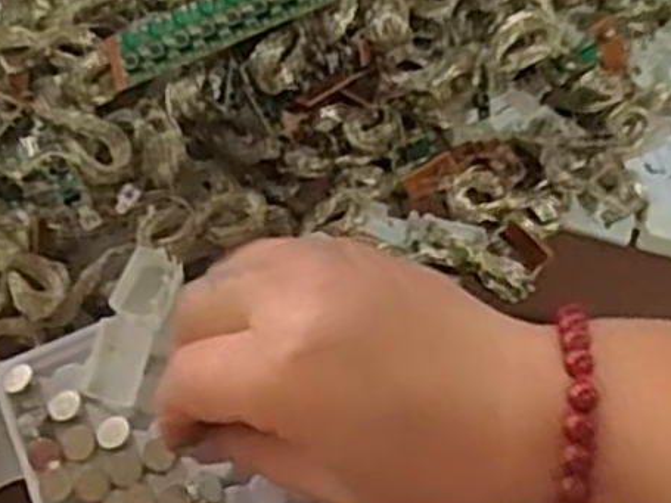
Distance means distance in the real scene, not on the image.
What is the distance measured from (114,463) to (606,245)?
0.211 m

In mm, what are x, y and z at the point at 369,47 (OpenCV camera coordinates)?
(13, -80, 379)

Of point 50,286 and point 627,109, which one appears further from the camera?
point 627,109

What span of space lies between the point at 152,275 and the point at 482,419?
14.5 centimetres

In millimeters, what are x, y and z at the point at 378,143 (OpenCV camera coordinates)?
(17, -43, 388)

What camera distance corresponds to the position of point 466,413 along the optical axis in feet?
0.845

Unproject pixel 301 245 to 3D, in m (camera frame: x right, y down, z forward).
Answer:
(-0.010, -0.002, 0.292)

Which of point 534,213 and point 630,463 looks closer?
point 630,463

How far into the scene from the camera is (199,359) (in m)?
0.271

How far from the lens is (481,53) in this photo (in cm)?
38.3

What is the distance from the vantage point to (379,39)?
1.232 ft

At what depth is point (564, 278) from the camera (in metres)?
0.396

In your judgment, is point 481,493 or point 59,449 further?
point 59,449

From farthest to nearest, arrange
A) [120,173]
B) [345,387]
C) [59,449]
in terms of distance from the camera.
1. [120,173]
2. [59,449]
3. [345,387]

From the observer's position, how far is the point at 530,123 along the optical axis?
1.333ft

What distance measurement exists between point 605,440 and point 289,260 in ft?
0.326

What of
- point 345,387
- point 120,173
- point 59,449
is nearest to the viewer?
point 345,387

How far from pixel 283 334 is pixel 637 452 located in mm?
96

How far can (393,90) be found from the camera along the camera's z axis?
15.45 inches

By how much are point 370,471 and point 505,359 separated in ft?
0.154

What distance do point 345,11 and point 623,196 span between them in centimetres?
13.6

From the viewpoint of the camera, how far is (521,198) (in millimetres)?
393

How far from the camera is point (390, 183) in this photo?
0.398 metres
